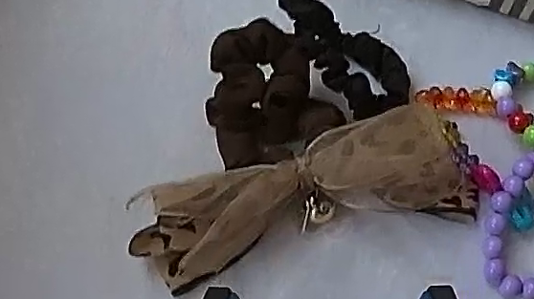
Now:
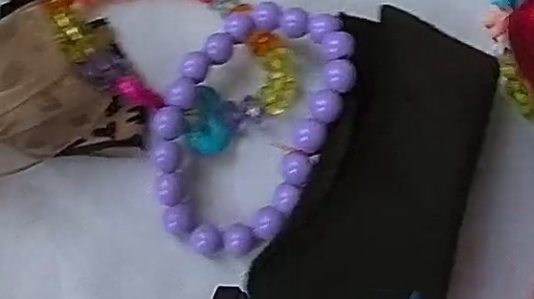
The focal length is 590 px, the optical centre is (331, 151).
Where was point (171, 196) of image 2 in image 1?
[494, 252]
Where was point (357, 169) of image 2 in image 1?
out of view
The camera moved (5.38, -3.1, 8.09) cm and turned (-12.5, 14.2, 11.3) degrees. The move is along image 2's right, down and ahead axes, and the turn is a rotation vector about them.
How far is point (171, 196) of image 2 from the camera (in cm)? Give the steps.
Match in image 1: (494, 252)
Lens distortion: too large to triangulate
Depth by eye ≈ 16.0 cm
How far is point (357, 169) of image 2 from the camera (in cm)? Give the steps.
Match in image 1: out of view, so can't triangulate
Depth by eye ≈ 15.5 cm
